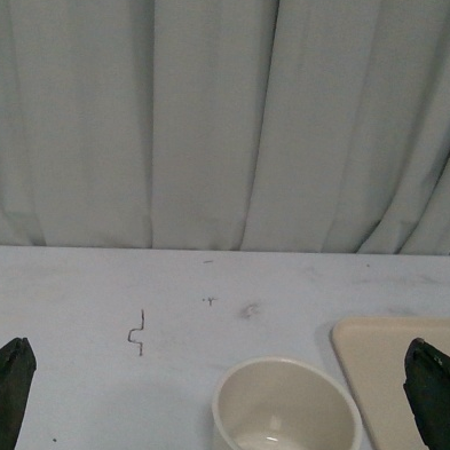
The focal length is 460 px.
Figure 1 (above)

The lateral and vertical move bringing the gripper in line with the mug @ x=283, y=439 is 8.7 cm to the right and 25.9 cm down.
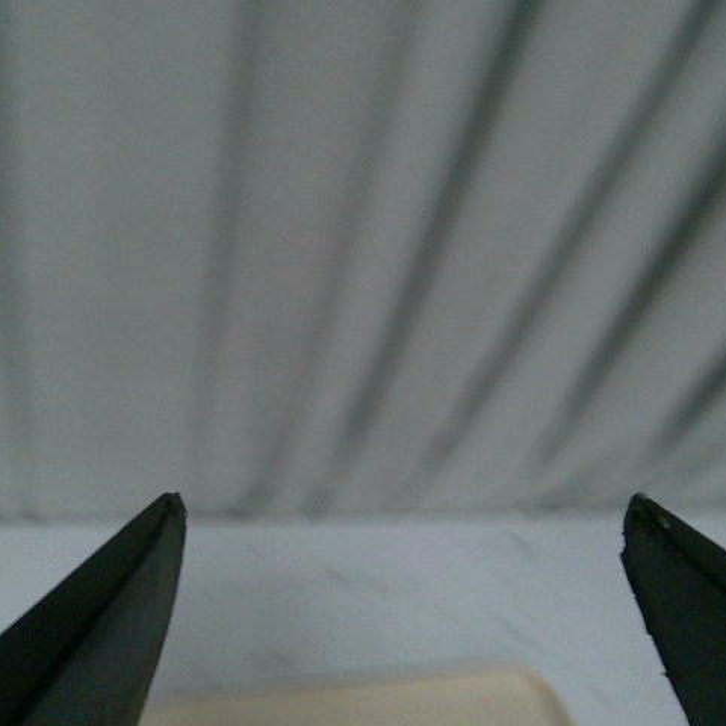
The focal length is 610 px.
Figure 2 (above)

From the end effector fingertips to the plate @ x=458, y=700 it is 37.0 cm.
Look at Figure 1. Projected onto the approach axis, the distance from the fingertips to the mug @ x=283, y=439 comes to 17.0 cm.
